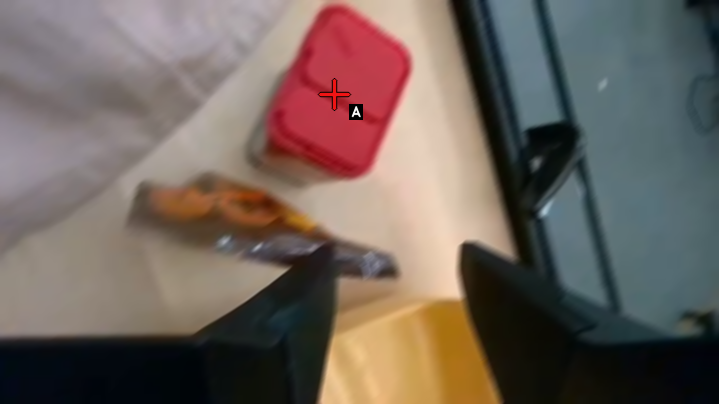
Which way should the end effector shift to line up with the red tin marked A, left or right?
Left

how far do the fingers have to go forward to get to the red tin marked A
Approximately 6.6 cm

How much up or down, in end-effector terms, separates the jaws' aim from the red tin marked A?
Up 4.4 cm

